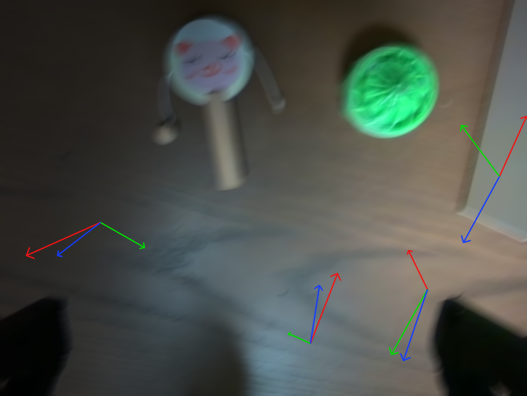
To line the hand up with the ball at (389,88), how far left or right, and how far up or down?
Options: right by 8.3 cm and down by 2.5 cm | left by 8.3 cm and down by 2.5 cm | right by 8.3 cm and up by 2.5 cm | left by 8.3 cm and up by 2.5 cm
right by 8.3 cm and up by 2.5 cm
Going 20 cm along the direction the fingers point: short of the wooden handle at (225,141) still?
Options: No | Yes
No
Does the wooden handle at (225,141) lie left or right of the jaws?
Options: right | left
left
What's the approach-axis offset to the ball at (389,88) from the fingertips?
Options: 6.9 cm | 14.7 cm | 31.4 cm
14.7 cm
